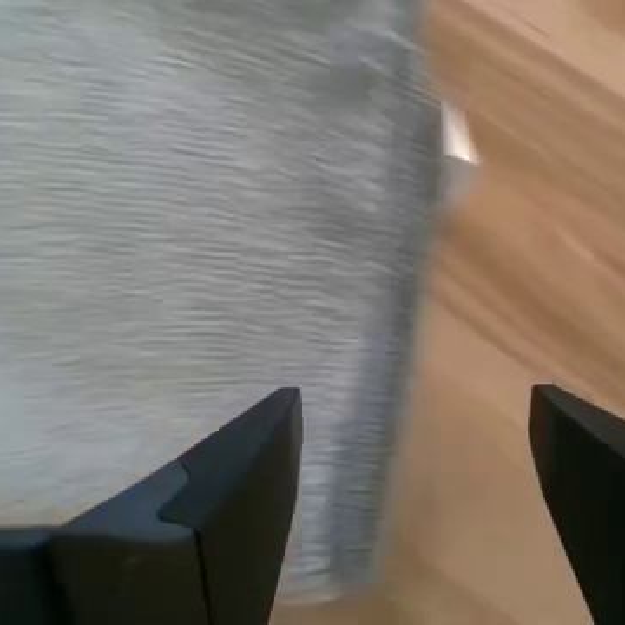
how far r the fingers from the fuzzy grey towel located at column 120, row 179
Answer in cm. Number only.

10.0

